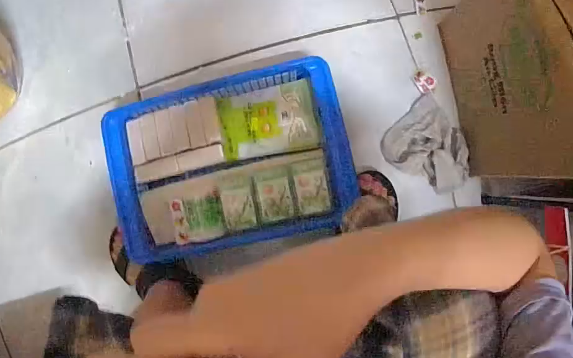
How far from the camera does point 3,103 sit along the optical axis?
0.609 m

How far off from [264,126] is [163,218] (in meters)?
0.225

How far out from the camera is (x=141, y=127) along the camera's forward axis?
0.591 m

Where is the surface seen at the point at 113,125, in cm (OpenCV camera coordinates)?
(-28.0, -9.1, 56.7)

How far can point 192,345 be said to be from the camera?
0.140 meters

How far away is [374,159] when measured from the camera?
0.638 metres

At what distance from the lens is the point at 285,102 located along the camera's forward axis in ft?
1.955

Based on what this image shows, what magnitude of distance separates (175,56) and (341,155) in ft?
1.169

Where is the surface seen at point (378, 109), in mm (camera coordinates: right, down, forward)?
(163, -123, 647)

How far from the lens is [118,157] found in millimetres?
572

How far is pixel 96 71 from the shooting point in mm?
648

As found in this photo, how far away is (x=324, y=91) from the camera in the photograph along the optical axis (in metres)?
0.560

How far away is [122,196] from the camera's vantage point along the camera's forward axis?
579mm

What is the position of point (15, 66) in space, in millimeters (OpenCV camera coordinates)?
(-558, -246, 618)
